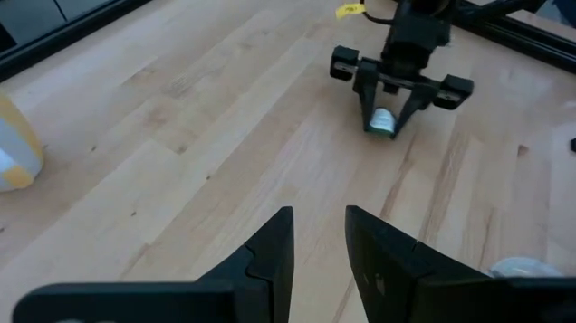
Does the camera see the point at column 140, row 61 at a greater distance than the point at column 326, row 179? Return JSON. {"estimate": true}
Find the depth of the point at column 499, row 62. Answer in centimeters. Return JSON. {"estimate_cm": 53.8}
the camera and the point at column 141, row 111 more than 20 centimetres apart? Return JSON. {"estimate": true}
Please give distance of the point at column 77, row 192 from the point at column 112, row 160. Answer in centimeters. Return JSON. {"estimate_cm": 4.8}
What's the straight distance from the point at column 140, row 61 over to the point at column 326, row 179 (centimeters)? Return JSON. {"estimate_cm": 31.7}
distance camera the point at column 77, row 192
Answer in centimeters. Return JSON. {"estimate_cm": 31.0}
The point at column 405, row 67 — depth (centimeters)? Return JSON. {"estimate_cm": 37.4}
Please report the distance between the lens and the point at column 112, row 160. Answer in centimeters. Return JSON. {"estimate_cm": 33.5}
